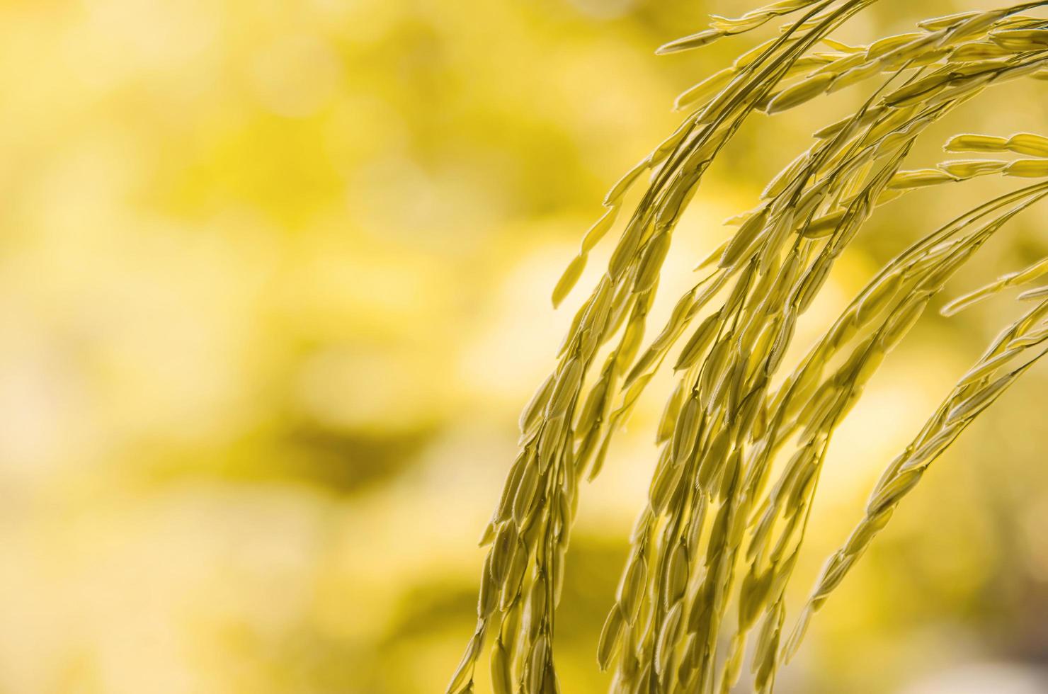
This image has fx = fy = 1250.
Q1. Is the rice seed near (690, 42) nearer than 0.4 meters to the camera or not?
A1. yes

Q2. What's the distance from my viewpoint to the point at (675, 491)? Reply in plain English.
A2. Somewhere near 0.172 meters.

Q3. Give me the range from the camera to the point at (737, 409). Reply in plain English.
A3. The point at (737, 409) sits about 0.168 meters away.

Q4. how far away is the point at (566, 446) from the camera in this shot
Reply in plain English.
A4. It's 0.173 meters away.

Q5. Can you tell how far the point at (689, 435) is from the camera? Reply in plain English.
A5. That's 0.172 meters.

